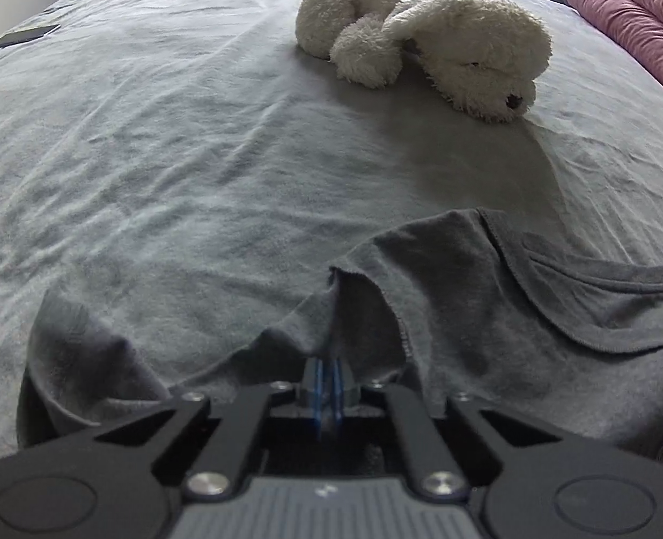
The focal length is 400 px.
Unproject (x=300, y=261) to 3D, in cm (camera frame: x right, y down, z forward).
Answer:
(-1.6, -0.4, 20.8)

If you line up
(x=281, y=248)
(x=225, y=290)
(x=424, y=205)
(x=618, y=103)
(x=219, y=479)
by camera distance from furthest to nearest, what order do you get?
(x=618, y=103), (x=424, y=205), (x=281, y=248), (x=225, y=290), (x=219, y=479)

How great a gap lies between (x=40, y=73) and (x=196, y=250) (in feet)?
1.41

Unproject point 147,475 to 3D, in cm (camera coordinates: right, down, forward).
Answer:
(-3.3, 3.7, 6.0)

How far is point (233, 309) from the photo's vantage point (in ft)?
0.61

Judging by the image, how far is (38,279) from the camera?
18.4 centimetres

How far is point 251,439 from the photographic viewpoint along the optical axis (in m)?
0.08

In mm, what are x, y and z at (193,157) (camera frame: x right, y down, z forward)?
(-95, -77, 258)

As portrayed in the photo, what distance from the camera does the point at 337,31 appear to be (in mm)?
360

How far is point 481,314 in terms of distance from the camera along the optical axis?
187 millimetres

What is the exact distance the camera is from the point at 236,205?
0.753 feet

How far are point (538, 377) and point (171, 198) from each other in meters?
0.23

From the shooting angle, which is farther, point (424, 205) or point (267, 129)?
point (267, 129)

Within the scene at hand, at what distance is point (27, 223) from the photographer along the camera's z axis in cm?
21.2

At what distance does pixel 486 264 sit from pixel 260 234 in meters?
0.12

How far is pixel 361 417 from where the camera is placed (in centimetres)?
10.5

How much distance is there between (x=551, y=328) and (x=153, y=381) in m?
0.19

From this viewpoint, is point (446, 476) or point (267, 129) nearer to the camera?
point (446, 476)

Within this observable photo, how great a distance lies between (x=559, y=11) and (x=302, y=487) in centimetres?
135.2

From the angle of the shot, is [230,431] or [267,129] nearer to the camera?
[230,431]

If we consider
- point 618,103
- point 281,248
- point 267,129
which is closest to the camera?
point 281,248

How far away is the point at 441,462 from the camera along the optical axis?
6.9cm

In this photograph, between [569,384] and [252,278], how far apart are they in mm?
165
